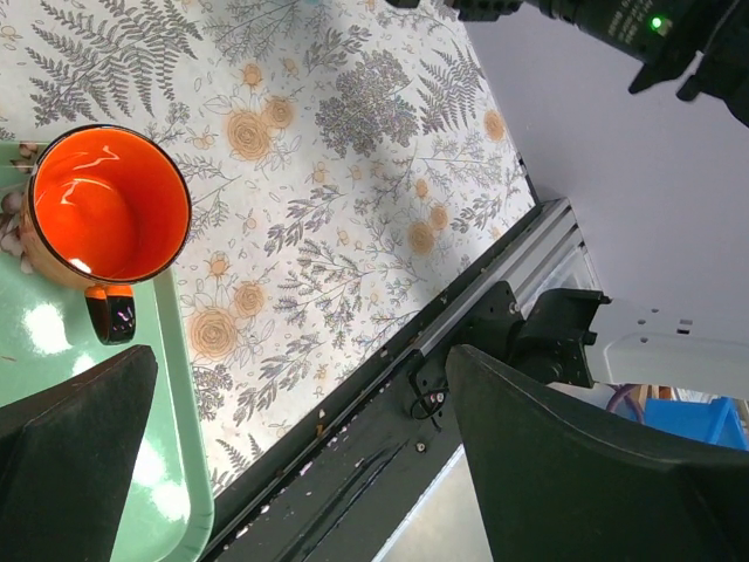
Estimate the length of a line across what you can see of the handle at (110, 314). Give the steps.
Physical size ≈ 3.3 cm
Edges: (107, 286), (115, 343)
Apparent size = √((115 − 107)² + (343 − 286)²) = 58 px
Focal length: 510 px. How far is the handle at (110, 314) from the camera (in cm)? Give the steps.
Depth = focal length × physical size ÷ apparent size = 510 × 3.3 ÷ 58 = 29.0 cm
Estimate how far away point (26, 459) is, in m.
0.08
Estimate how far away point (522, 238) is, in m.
0.66
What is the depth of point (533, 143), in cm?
72.1
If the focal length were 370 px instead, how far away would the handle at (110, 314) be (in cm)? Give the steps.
Depth = focal length × physical size ÷ apparent size = 370 × 3.3 ÷ 58 = 21.1 cm
